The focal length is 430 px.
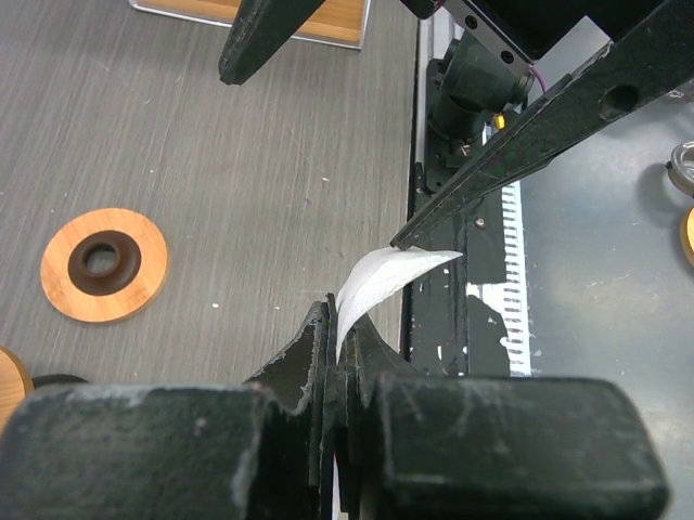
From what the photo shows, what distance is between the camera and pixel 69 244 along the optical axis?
0.422 meters

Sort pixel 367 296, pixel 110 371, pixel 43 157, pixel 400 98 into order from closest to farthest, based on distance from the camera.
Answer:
pixel 367 296, pixel 110 371, pixel 43 157, pixel 400 98

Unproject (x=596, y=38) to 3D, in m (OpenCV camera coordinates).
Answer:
(0.358, -0.322, 0.606)

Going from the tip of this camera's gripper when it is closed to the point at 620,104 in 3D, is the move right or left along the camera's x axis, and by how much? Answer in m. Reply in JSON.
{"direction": "right", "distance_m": 0.079}

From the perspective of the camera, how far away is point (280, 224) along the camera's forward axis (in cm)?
46.4

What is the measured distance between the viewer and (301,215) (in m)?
0.471

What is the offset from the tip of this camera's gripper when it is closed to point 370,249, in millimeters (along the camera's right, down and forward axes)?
(28, -32, 316)

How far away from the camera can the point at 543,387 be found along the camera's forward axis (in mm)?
34

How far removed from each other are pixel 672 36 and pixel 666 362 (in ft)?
1.545

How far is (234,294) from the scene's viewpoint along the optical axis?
0.434 m

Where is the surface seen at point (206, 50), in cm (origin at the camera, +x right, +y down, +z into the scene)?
(-17.9, -26.8, 53.4)

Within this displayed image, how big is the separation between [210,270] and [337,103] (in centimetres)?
25.8

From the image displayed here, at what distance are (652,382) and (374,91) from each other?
459mm

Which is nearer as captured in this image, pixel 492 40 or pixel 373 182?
pixel 492 40

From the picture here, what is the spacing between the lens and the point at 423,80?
1.809ft

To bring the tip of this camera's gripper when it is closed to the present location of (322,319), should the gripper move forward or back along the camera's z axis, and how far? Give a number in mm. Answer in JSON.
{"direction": "back", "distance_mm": 28}

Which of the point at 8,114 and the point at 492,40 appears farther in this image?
the point at 8,114

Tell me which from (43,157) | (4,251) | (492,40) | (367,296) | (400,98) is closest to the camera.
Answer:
(367,296)

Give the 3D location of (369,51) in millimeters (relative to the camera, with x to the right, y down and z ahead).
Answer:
(28, -279, 560)

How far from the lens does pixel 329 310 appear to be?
131mm

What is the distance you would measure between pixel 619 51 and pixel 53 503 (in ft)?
0.457

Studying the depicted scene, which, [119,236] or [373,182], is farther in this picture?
[373,182]

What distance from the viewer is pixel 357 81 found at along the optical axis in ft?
1.776

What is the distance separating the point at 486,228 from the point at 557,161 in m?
0.143

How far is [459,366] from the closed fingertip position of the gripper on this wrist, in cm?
31.7

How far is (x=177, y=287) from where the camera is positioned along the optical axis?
16.92 inches

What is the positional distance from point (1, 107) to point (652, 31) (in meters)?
0.610
